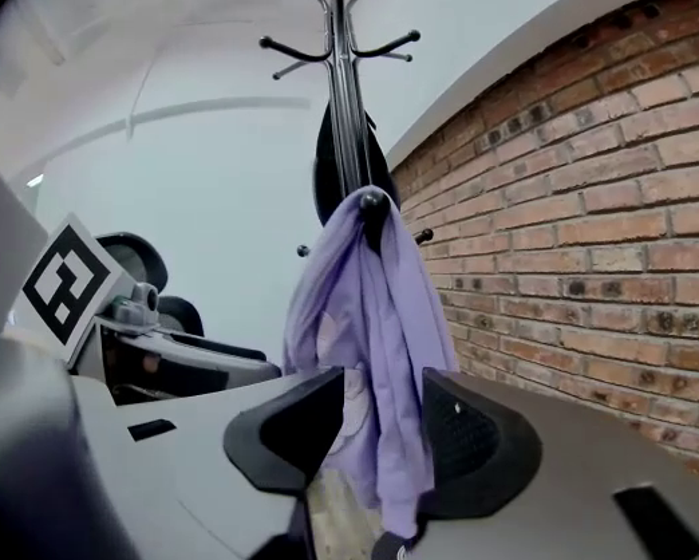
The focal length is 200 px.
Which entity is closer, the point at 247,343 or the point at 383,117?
the point at 383,117

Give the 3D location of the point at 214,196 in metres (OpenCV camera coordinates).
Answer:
(-0.750, -0.449, 0.973)

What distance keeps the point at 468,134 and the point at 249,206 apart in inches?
42.12

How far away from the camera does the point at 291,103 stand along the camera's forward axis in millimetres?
1044

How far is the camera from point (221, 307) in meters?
1.00

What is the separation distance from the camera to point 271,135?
1039mm

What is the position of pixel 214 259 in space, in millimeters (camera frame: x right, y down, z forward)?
(-718, -104, 987)

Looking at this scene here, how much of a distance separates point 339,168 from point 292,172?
1.00 meters

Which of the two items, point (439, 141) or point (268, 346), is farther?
point (268, 346)

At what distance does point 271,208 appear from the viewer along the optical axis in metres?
1.07

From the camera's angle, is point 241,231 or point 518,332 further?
point 241,231

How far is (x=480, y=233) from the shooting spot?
50.7 centimetres

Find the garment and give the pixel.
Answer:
(368, 319)

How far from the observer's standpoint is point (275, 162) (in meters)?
1.06

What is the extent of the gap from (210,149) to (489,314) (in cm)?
155.9

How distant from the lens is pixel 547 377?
337 millimetres

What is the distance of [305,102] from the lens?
1.06m

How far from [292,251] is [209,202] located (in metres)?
0.54
